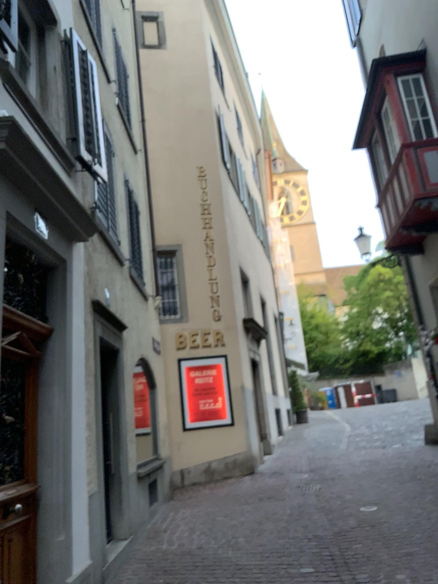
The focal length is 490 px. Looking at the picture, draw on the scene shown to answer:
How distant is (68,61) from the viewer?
14.5 feet

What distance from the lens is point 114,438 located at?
190 inches

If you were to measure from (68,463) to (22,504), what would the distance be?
54 cm

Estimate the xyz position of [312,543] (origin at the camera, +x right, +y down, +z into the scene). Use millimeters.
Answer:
(892, 2433, 4730)

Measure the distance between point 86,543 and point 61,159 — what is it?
2.91m

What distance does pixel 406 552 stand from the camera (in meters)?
4.29

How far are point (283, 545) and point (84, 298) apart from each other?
3041mm

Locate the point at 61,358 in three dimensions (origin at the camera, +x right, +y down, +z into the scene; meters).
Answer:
(-1.15, 0.49, 3.56)

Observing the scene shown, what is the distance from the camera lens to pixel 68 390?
3559 millimetres

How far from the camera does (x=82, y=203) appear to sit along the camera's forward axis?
159 inches

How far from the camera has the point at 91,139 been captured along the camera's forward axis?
443 cm

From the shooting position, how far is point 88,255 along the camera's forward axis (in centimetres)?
438

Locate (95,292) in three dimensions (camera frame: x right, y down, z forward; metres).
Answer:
(-1.17, 0.02, 4.61)

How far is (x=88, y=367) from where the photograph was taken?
408 cm

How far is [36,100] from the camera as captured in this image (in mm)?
4031
